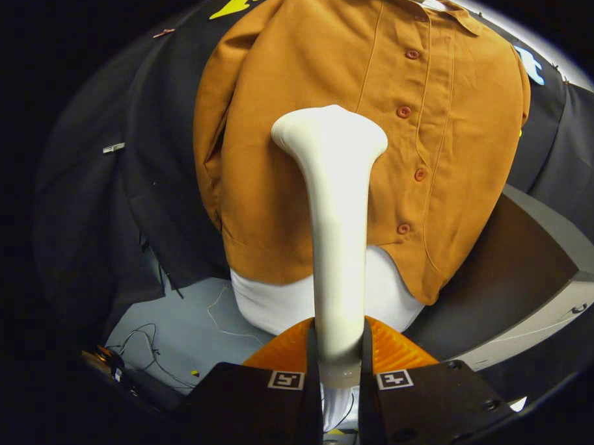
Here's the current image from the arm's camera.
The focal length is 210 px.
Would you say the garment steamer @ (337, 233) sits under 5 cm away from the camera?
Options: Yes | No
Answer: No
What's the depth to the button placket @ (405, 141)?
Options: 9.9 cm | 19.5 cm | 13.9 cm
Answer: 19.5 cm
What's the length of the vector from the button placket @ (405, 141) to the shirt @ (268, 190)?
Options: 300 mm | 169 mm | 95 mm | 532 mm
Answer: 169 mm
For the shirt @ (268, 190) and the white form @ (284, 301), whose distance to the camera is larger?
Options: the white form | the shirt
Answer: the white form
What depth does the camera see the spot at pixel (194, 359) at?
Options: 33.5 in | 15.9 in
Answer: 33.5 in
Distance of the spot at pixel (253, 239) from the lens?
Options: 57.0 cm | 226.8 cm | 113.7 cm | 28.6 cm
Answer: 28.6 cm
